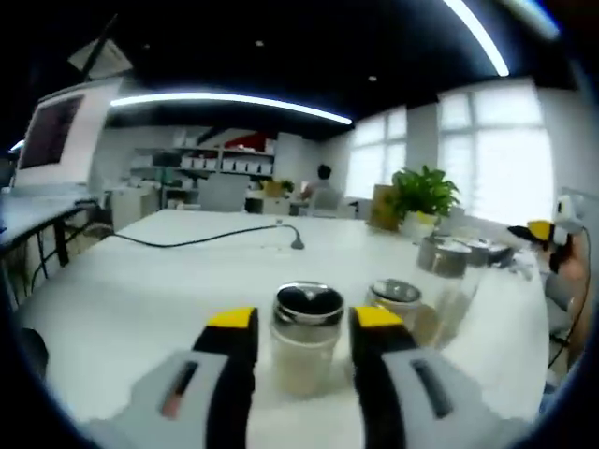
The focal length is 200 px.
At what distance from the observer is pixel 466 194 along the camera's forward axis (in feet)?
5.760

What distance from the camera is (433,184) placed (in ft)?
2.503

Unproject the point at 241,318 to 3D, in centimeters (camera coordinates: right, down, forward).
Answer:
(-3.4, 5.2, 9.3)

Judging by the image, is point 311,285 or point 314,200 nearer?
point 311,285

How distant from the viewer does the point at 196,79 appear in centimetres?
221.5

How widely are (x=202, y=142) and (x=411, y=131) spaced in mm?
4740

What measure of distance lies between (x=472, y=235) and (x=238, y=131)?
5.325 m

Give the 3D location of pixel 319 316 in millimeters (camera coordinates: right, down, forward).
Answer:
(7, 49, 92)

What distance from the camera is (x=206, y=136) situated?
14.106 ft

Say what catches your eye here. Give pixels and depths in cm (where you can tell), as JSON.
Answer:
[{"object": "cable", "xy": [201, 239]}, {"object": "seasoning bottle", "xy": [306, 337], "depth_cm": 8.9}, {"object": "white desk", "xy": [140, 281]}]

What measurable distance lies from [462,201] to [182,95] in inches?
179.94

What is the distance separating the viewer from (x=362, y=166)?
3.863 m

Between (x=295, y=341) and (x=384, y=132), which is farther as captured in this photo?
(x=384, y=132)

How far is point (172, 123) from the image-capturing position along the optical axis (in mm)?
3662

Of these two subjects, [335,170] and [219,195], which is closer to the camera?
[219,195]

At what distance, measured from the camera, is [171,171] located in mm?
2981

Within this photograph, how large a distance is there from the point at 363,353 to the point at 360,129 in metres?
4.578

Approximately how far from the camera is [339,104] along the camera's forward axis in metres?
3.367
